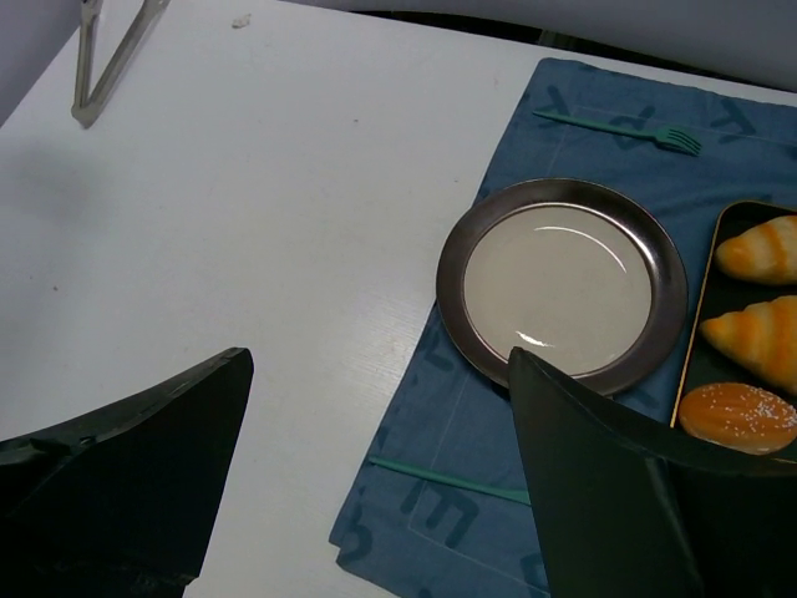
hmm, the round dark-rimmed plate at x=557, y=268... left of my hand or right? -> Should be right.
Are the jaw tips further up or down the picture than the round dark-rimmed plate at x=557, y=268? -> In the picture, the jaw tips appear further down.
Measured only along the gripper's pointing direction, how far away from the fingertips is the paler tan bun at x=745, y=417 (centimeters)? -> 9.0 centimeters.
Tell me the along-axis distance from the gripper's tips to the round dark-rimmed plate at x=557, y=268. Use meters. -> 0.247 meters from the fingertips.
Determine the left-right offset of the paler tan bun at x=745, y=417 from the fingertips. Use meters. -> 0.275 meters right.
